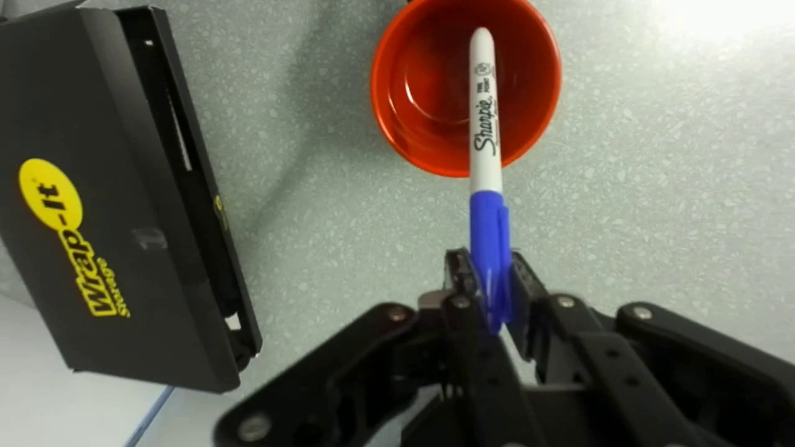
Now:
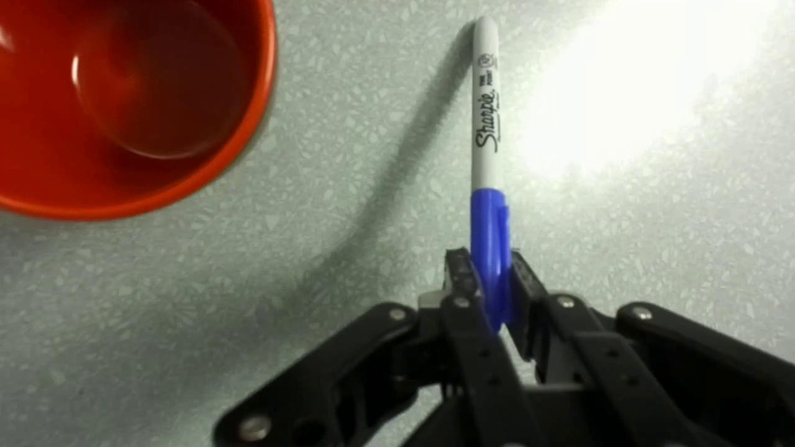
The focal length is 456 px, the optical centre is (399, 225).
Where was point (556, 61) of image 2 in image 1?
[732, 0]
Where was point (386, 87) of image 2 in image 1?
[590, 47]
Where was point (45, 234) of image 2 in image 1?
[387, 171]
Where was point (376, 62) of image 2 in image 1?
[583, 30]
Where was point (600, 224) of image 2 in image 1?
[765, 125]
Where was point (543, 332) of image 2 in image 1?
on the gripper
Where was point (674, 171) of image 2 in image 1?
out of view
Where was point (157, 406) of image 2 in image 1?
hidden
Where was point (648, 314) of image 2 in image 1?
on the gripper
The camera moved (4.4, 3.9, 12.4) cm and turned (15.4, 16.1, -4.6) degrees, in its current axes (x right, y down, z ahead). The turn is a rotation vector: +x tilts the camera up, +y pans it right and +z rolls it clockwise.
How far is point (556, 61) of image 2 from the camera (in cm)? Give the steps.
Match in image 1: (732, 0)
Lens distortion: small
Corrected for the turn = (732, 0) rotated by (-15.4, -16.1, 4.6) degrees = (558, 174)
Parallax in y = 174 - 61 = 113 px
Pixels from centre = 174 - 225 = -51 px
Depth = (focal length * move down - pixels from centre * move ahead) / parallax = (456 * 3.9 - (-51) * 12.4) / 113 = (1778.4 - (-632.4)) / 113 = 2410.8 / 113 = 21.3 cm
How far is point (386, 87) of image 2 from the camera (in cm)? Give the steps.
Match in image 1: (590, 47)
Lens distortion: small
Corrected for the turn = (590, 47) rotated by (-15.4, -16.1, 4.6) degrees = (452, 195)
Parallax in y = 195 - 87 = 108 px
Pixels from centre = 195 - 225 = -30 px
Depth = (focal length * move down - pixels from centre * move ahead) / parallax = (456 * 3.9 - (-30) * 12.4) / 108 = (1778.4 - (-372)) / 108 = 2150.4 / 108 = 19.9 cm
